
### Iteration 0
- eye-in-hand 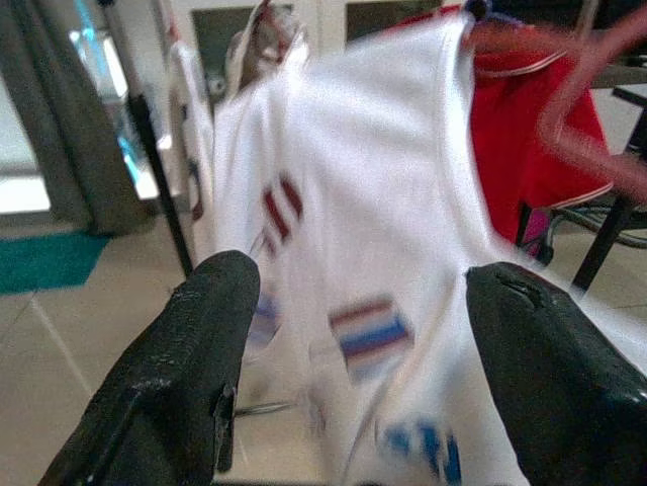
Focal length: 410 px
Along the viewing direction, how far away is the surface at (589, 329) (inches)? 2.7 inches.

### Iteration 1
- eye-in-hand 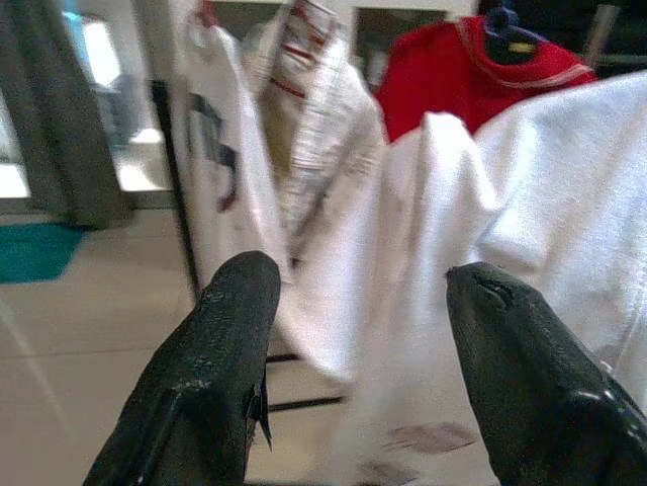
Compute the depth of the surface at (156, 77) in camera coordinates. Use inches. 21.6 inches.
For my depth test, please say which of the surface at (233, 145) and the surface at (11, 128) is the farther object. The surface at (11, 128).
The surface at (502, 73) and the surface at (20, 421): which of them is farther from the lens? The surface at (20, 421).
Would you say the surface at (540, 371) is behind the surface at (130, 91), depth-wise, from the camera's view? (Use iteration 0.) No.
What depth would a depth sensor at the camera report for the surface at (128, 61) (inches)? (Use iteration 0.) 21.6 inches.
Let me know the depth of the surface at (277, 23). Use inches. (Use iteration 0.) 22.0 inches.
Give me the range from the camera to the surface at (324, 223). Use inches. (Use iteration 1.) 25.6 inches.
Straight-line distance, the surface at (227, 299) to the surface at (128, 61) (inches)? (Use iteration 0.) 23.3 inches.
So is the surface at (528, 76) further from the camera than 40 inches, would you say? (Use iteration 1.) No.
